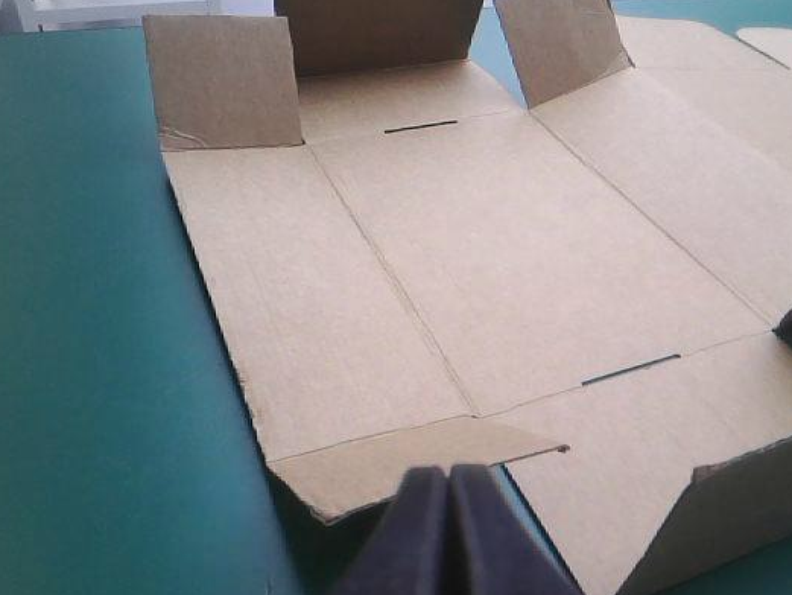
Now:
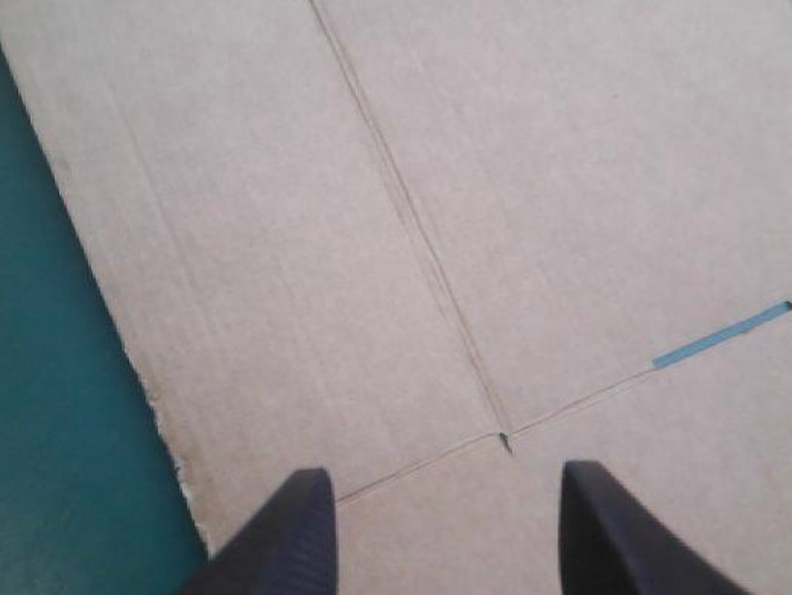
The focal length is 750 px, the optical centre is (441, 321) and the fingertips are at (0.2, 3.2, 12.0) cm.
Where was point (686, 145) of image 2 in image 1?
[591, 281]
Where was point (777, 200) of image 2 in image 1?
[658, 306]
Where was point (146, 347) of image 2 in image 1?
[244, 357]
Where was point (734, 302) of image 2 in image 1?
[637, 353]
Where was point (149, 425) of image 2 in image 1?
[239, 395]
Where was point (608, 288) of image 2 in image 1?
[546, 346]
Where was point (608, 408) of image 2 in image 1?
[550, 406]
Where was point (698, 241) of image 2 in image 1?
[606, 324]
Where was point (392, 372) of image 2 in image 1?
[398, 378]
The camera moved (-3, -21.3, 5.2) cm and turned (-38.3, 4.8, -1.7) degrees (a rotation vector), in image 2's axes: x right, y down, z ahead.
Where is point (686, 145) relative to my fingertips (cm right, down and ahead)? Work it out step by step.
In image 1: (591, 281)
Lens distortion: small
Corrected for the turn = (591, 281) rotated by (38.3, -4.8, 1.7) degrees = (572, -327)
Disparity in y = -327 - 145 = -472 px
Pixels from centre = -327 - 321 = -648 px
Depth = (focal length × move down - pixels from centre × move ahead) / disparity = (750 × (-21.3) - (-648) × 5.2) / (-472) = (-15975 - (-3369.6)) / (-472) = -12605.4 / (-472) = 26.7 cm
Right of the camera = (x - centre x) × depth / focal length = (686 - 441) × 26.7 / 750 = 8.7 cm
Down from the camera = (y - centre y) × depth / focal length = (145 - 321) × 26.7 / 750 = -6.3 cm
From the fingertips = (right, down, depth) - fingertips = (8.7, -6.3, 26.7) - (0.2, 3.2, 12.0) = (8.5, -9.5, 14.7) cm
Between the fingers? no
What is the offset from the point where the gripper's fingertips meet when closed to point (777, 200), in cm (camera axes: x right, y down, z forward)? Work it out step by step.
In image 1: (658, 306)
Lens distortion: small
Corrected for the turn = (658, 306) rotated by (38.3, -4.8, 1.7) degrees = (650, -279)
Disparity in y = -279 - 200 = -479 px
Pixels from centre = -279 - 321 = -600 px
Depth = (focal length × move down - pixels from centre × move ahead) / disparity = (750 × (-21.3) - (-600) × 5.2) / (-479) = (-15975 - (-3120)) / (-479) = -12855 / (-479) = 26.8 cm
Right of the camera ≈ 11.9 cm
Down from the camera ≈ -4.3 cm
From the fingertips = (right, down, depth) - fingertips = (11.9, -4.3, 26.8) - (0.2, 3.2, 12.0) = (11.7, -7.5, 14.8) cm
Between the fingers? no
